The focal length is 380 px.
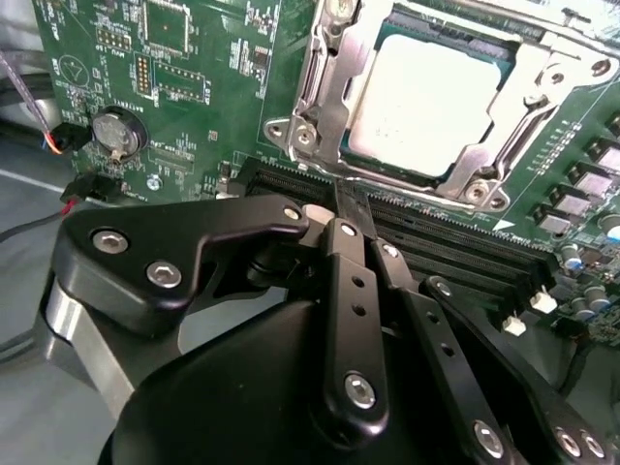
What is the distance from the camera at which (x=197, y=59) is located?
13.9cm

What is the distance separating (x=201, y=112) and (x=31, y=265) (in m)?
0.096

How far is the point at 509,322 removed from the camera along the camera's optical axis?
0.176m

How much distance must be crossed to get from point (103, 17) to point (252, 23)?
5.6 cm

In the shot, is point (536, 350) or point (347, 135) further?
point (536, 350)

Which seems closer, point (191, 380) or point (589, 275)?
point (191, 380)

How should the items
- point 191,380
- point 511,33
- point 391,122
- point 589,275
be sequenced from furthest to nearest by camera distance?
point 589,275 > point 391,122 > point 511,33 > point 191,380

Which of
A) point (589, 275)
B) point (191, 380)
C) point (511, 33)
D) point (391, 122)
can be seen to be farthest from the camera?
point (589, 275)

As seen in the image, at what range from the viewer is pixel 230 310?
0.166m

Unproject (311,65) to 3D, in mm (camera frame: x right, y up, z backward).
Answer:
(1, 55, -128)

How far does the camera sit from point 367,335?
79mm

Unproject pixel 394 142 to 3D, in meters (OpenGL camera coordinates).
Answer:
(0.031, 0.031, -0.137)

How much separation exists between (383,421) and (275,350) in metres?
0.024

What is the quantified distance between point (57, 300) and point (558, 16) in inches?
5.78

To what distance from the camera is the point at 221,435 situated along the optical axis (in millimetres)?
56

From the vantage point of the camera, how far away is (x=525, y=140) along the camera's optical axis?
13.2cm

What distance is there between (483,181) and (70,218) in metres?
0.133

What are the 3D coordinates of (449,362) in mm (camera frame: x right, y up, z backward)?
(30, -28, -82)

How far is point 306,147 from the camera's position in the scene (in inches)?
5.89

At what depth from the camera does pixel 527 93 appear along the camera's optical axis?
4.74 inches

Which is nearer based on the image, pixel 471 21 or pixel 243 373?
pixel 243 373

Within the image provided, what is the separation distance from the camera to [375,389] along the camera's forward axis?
6.7 cm

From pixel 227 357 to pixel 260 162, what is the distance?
10.7cm
